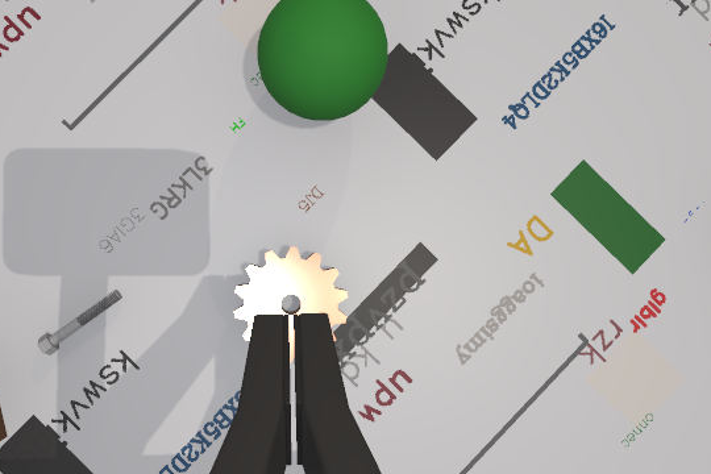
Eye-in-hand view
Where does the ball sit laterally compared with the fingertips? Roughly is fine.
11 millimeters to the right

Where does the bolt sit laterally compared with the fingertips? Roughly is fine.
82 millimeters to the left

Where does pixel (115, 187) sit laterally compared with the fingertips? Roughly is fine.
63 millimeters to the left

Where does pixel (440, 179) sit laterally compared with the fingertips? Roughly is fine.
56 millimeters to the right

Would the gear remain out ahead of the end effector after it moves 30 millimeters forward?
yes

